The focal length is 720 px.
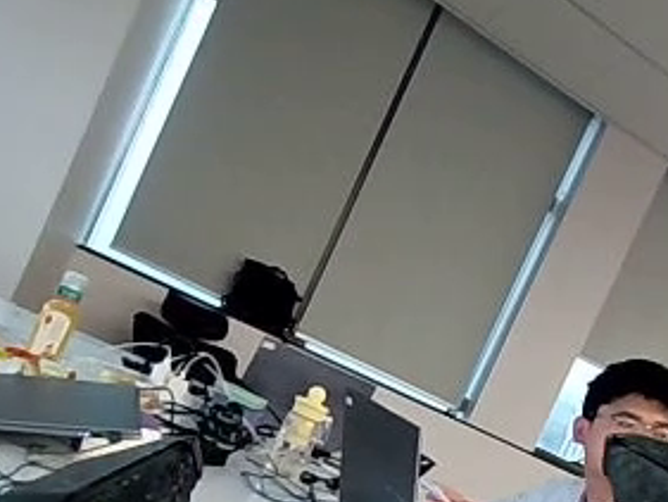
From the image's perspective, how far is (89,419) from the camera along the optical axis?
0.89 meters

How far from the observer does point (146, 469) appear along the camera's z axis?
0.08 m

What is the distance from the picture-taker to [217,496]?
3.227 feet

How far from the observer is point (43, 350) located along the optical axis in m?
1.27

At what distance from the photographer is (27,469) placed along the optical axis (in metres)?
0.78

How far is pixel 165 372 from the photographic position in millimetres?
1489

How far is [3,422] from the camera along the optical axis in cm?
81.8
